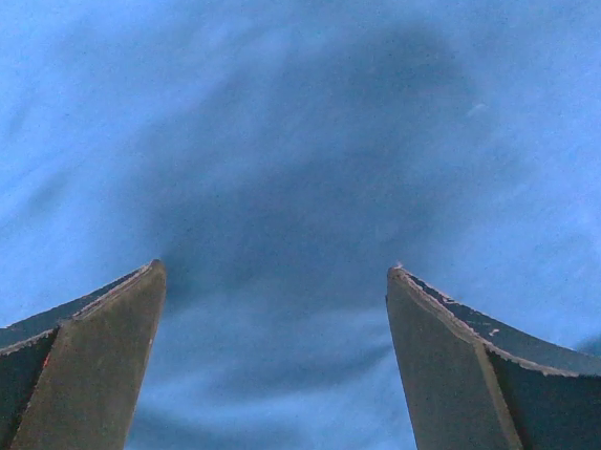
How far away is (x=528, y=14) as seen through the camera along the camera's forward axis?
0.17m

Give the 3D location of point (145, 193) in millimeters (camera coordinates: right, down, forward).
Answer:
(-57, -12, 149)

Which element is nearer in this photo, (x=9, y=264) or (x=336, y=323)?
(x=9, y=264)

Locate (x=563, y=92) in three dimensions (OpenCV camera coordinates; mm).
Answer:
(117, -59, 184)

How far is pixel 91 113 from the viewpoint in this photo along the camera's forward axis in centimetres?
14.0

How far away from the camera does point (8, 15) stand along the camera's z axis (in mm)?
128

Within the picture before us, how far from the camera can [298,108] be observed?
0.16 metres

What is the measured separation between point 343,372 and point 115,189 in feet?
0.41

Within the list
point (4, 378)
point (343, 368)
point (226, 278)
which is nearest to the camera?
point (4, 378)

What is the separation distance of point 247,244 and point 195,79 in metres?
0.06

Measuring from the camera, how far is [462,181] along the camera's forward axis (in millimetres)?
180

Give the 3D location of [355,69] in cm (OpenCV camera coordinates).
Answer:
(2.1, -6.0, 15.9)

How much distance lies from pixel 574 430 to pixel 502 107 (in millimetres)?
154

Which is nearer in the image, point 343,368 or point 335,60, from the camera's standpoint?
point 335,60

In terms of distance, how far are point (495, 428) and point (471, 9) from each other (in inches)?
6.23

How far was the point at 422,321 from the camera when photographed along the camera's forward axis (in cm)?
11.1

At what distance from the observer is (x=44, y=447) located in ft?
0.26

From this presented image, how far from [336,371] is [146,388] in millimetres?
81

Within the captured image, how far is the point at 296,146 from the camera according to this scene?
0.16 m

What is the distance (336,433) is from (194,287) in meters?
0.10

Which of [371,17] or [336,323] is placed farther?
[336,323]

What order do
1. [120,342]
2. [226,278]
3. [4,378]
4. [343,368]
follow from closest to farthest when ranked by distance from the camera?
[4,378] < [120,342] < [226,278] < [343,368]

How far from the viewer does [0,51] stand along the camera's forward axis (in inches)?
5.11
